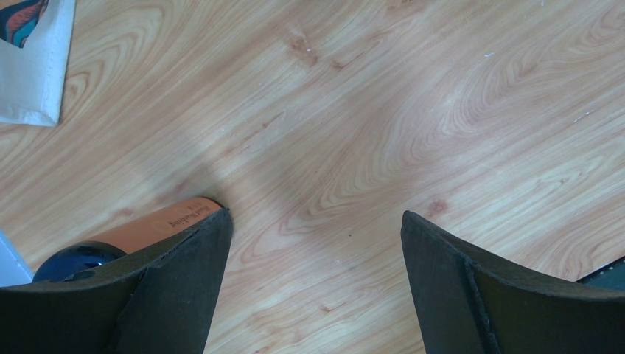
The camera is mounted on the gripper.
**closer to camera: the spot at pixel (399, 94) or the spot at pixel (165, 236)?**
the spot at pixel (165, 236)

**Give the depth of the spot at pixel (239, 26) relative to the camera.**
10.1 in

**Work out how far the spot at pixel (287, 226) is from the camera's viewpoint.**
10.8 in

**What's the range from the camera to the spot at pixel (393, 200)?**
10.5 in

